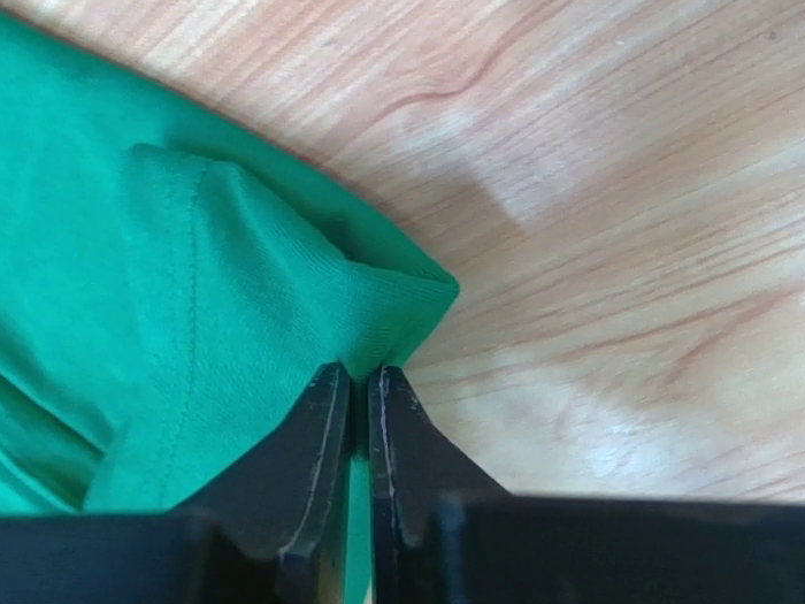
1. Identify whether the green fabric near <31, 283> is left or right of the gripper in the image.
Confirmed: left.
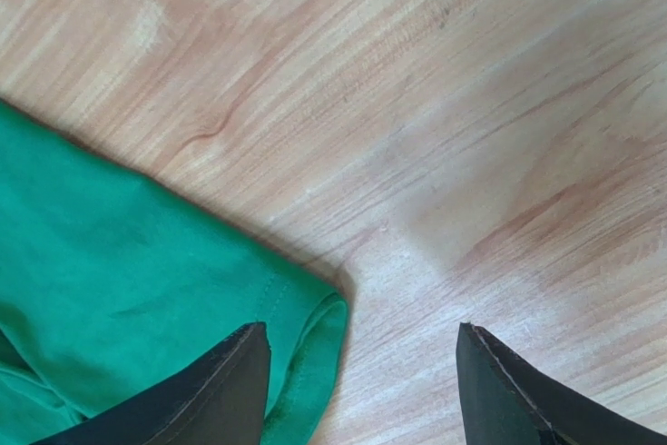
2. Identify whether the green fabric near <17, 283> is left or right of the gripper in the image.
Confirmed: left.
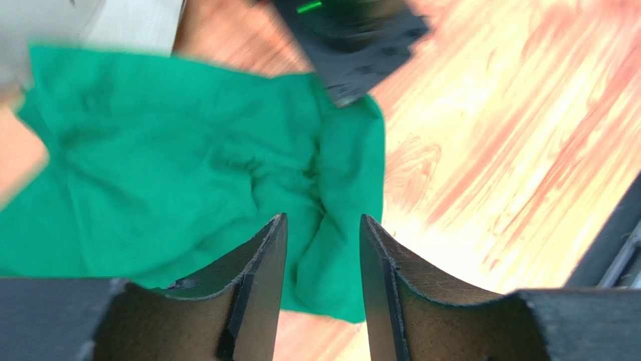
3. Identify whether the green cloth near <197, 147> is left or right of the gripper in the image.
Confirmed: left.
